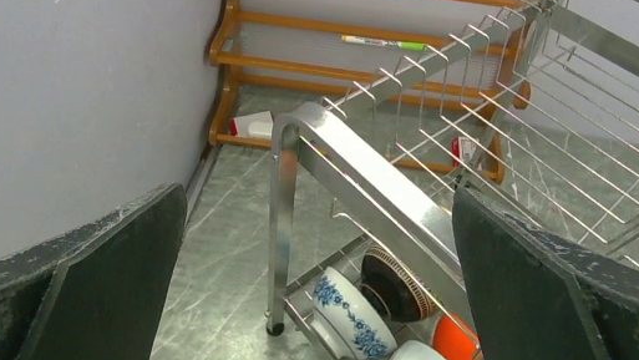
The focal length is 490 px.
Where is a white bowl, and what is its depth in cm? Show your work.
Pixel: (345, 323)
Opposite edges: (316, 286), (376, 359)
Apparent span = sqrt((376 - 316)^2 + (359 - 286)^2) = 94 px
True span ≈ 9.9 cm
Depth = focal length * true span / apparent span = 490 * 9.9 / 94 = 51.6 cm
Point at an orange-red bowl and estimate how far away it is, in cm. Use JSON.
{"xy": [456, 345], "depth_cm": 52.1}
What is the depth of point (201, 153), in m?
0.814
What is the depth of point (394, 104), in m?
0.941
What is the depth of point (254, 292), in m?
0.656
